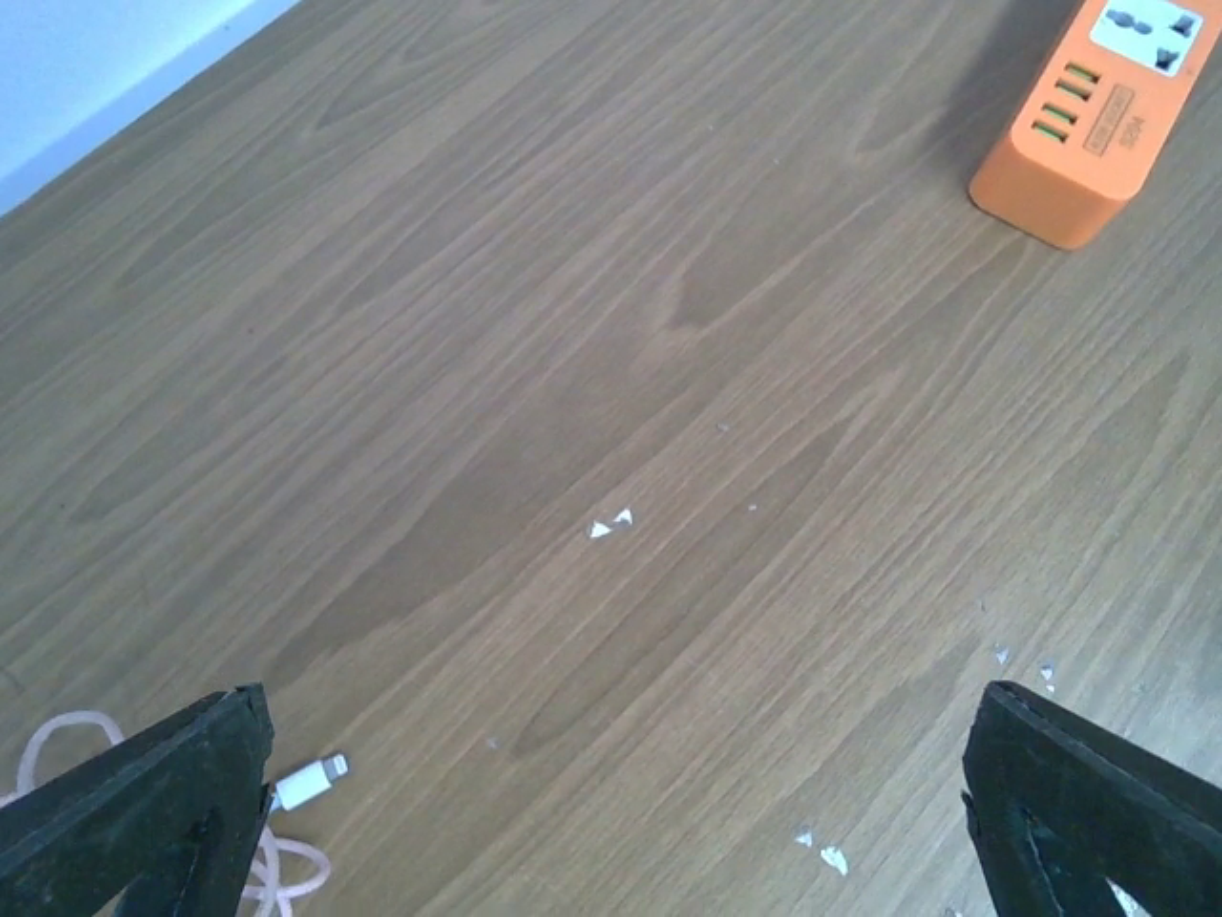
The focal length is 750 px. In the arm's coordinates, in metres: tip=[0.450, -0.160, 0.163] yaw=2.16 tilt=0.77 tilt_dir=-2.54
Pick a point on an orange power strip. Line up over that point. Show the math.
Orange power strip: at (1096, 115)
Spot straight below the gripper: (620, 727)
Offset right in the image ≈ 0.175 m
Offset up in the image ≈ 0.204 m
Image right, in the arm's axes = (cos(yaw), sin(yaw)) = (cos(2.16), sin(2.16)) = (-0.556, 0.831)
Image up, in the arm's axes = (-sin(yaw), cos(yaw)) = (-0.831, -0.556)
Move = offset right · image right + offset up · image up = 0.175 · (-0.556, 0.831) + 0.204 · (-0.831, -0.556) = (-0.267, 0.032) m
New position = tip + move = (0.450, -0.160) + (-0.267, 0.032) = (0.183, -0.128) m
Distance to move = √((-0.267)² + 0.032²) = 0.269 m
Lined up already (within 0.02 m)? 0.269 ≥ 0.02, so no
